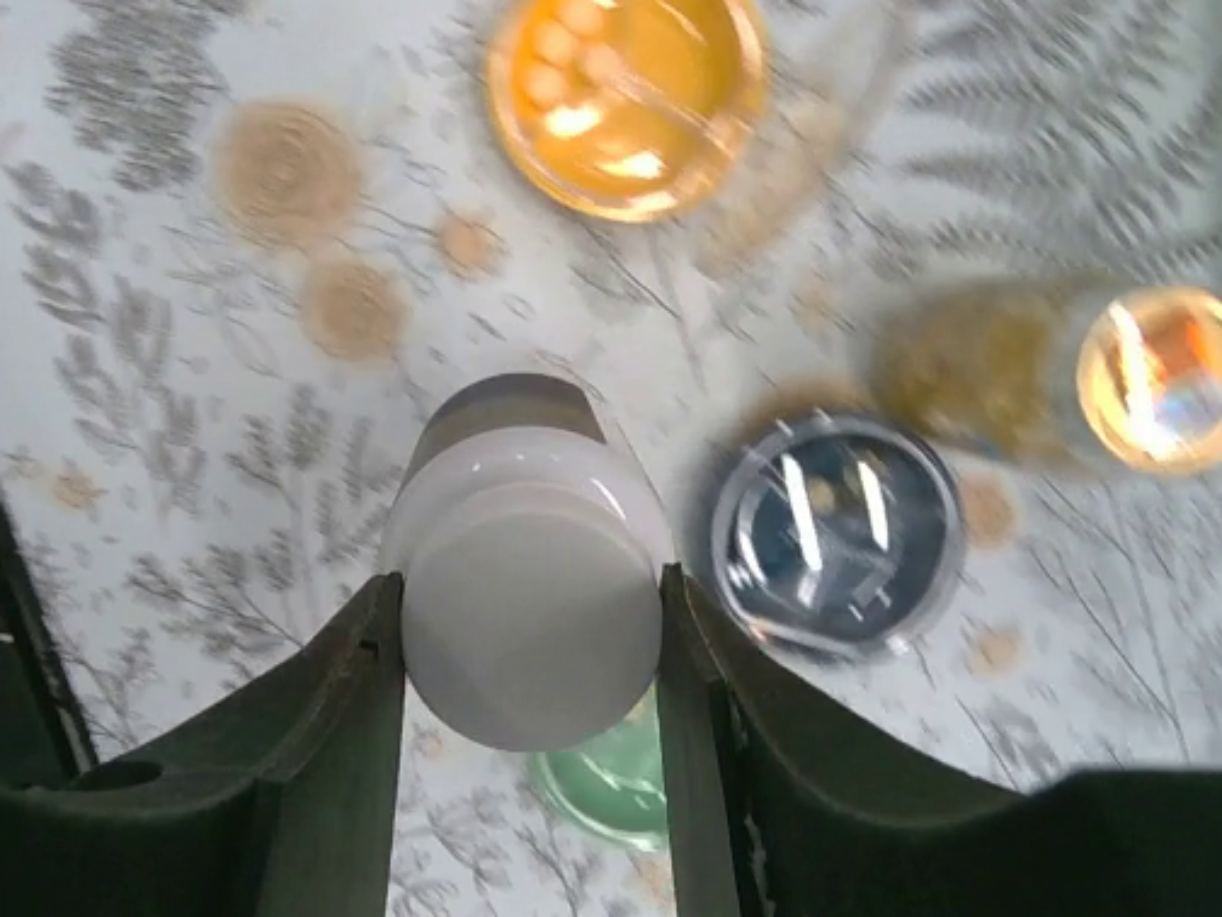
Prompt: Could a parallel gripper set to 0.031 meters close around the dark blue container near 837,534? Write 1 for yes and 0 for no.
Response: 0

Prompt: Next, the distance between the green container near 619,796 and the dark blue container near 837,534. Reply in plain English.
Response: The vector from the green container near 619,796 to the dark blue container near 837,534 has a length of 0.100 meters.

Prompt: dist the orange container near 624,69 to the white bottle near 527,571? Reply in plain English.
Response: The white bottle near 527,571 lies at a distance from the orange container near 624,69 of about 0.175 meters.

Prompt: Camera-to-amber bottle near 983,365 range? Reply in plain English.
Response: The camera sees the amber bottle near 983,365 at a depth of 0.228 meters.

